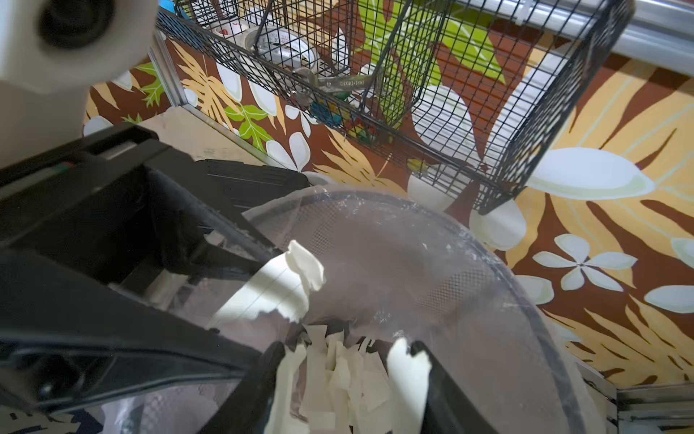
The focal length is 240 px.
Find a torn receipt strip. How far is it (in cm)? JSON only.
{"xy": [278, 290], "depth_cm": 11.8}
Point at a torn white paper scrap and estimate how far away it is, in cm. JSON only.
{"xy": [408, 369], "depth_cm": 8.1}
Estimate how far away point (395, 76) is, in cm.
32.5
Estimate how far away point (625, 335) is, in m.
0.347
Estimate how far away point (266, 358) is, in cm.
8.1
